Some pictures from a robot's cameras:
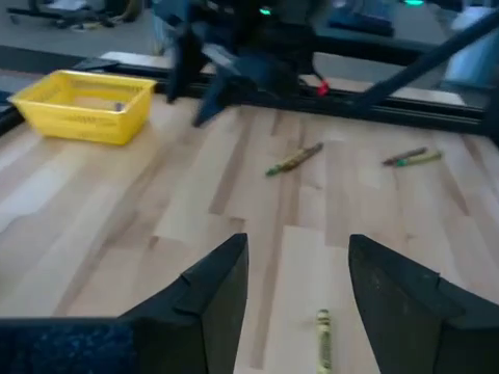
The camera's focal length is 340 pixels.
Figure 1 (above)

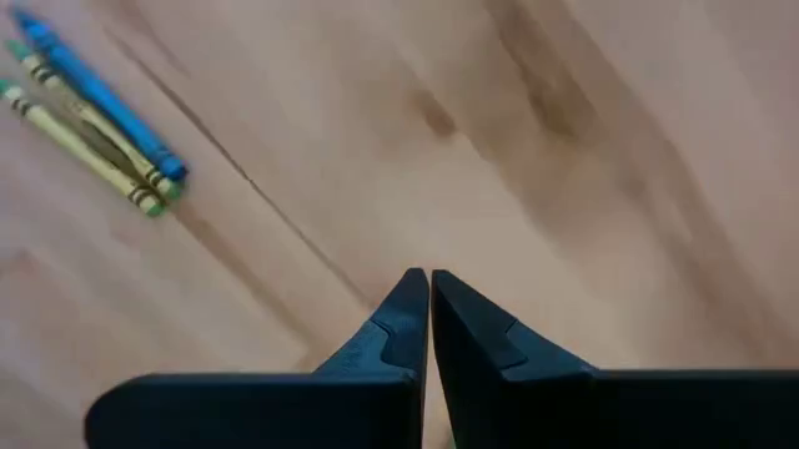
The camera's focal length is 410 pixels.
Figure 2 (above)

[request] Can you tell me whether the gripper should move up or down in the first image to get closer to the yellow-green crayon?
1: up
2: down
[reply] 2
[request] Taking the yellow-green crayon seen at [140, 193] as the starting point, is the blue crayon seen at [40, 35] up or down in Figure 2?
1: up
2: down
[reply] 1
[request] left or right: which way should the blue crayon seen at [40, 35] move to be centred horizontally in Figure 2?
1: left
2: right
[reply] 2
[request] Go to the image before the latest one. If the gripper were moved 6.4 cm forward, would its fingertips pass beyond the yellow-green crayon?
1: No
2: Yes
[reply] 1
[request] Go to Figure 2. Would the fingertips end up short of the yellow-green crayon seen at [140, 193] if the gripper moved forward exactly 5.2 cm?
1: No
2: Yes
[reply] 2
